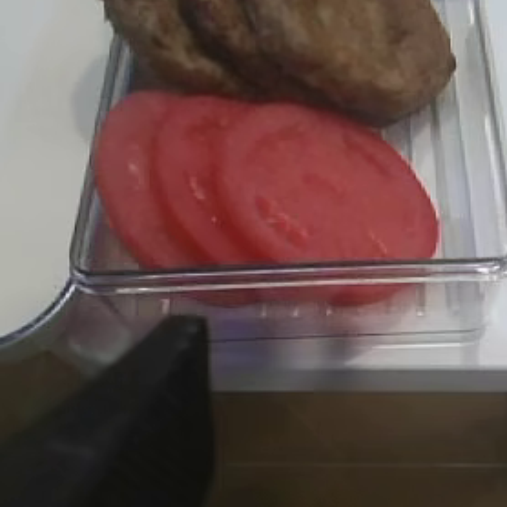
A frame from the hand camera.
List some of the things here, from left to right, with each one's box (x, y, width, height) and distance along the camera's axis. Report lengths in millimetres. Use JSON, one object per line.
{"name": "red tomato slice", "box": [95, 91, 100, 179], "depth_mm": 286}
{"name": "red tomato slice", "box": [153, 97, 106, 167], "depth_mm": 292}
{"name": "red tomato slice", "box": [217, 104, 223, 159], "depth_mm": 295}

